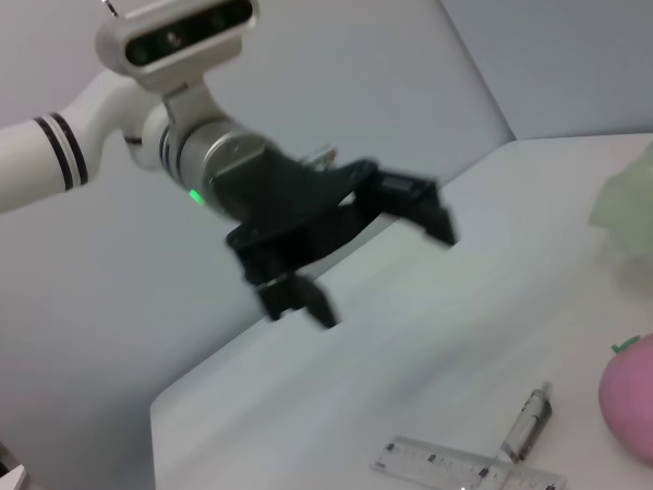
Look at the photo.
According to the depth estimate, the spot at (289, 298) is 37.1 centimeters from the camera.
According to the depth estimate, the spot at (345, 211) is 37.7 centimeters from the camera.
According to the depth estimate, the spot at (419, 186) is 36.9 centimeters from the camera.
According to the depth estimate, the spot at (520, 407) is 41.6 centimeters from the camera.
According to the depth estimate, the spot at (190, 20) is 34.2 centimeters from the camera.
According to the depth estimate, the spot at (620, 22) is 62.7 centimeters from the camera.
